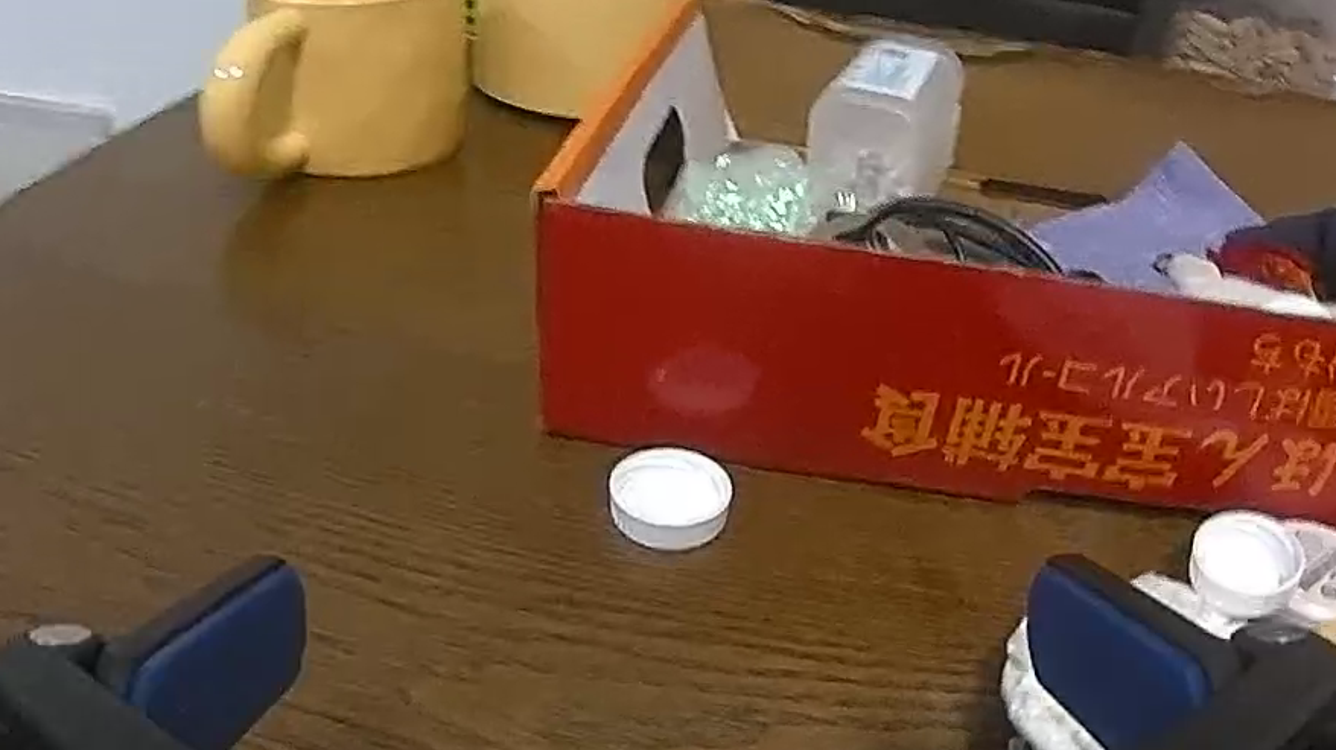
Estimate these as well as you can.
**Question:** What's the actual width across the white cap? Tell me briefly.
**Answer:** Best guess: 1.2 in.

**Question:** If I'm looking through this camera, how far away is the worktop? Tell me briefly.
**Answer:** It's about 13.3 in away.

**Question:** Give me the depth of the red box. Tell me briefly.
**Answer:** Estimated at 10.6 in.

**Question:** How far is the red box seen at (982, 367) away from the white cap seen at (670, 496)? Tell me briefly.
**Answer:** My estimate is 3.2 in.

